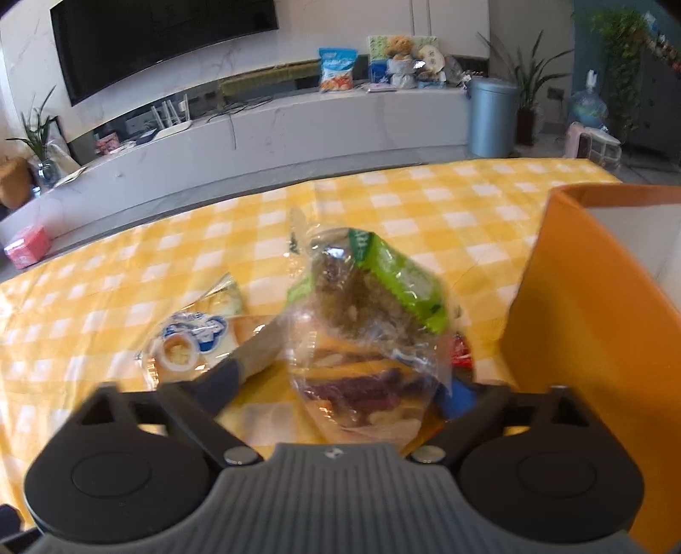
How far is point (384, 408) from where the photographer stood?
0.110 m

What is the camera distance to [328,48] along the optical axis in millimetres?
1247

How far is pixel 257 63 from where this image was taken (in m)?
1.261

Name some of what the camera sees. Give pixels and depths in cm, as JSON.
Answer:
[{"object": "orange box", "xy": [596, 341], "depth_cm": 9.7}, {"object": "green label", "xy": [406, 278], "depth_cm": 9.4}]

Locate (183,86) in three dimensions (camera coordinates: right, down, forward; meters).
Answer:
(-0.788, -1.029, 1.257)

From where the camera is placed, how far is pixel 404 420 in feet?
0.350

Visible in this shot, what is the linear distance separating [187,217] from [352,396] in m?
0.329

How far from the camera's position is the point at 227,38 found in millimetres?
1077

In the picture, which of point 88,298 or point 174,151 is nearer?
point 88,298

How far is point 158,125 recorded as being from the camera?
4.335 ft

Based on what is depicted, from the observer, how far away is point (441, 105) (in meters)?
1.297

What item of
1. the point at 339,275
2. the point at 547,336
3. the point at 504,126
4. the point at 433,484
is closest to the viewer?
the point at 433,484

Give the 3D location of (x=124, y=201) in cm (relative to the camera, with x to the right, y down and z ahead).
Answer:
(-111.7, -45.1, 136.5)

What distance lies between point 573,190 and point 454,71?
1.711 m

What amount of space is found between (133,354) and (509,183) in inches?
16.88

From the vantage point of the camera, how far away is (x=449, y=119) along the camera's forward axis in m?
1.342

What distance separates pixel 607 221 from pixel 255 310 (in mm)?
238

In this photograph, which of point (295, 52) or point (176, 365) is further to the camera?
point (295, 52)
